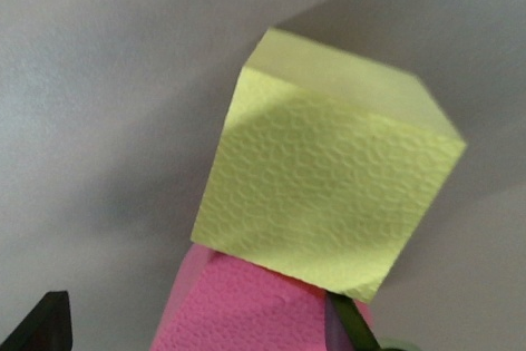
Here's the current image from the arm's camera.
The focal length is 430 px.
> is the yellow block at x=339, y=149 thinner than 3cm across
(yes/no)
No.
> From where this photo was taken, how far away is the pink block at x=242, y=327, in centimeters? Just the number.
15.4
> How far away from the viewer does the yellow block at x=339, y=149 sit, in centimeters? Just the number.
11.7
